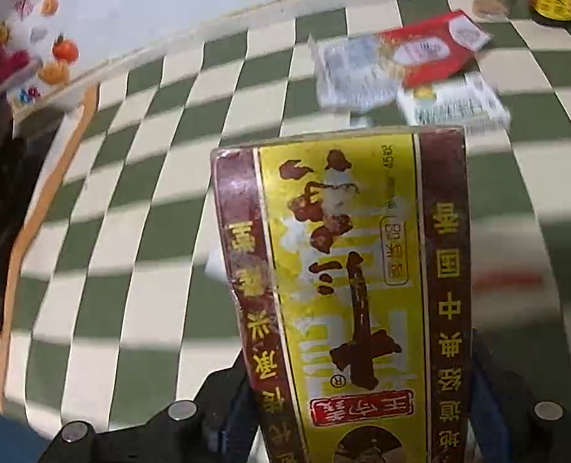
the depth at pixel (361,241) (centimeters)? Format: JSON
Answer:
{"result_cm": 8.6}
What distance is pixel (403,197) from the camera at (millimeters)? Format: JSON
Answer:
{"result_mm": 84}
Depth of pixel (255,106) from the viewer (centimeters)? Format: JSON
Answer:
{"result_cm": 45.0}
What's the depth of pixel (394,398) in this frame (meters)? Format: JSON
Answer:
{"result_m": 0.090}
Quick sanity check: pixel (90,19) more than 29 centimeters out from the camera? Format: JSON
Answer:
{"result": true}
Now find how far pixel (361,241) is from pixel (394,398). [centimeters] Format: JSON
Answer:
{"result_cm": 4.2}
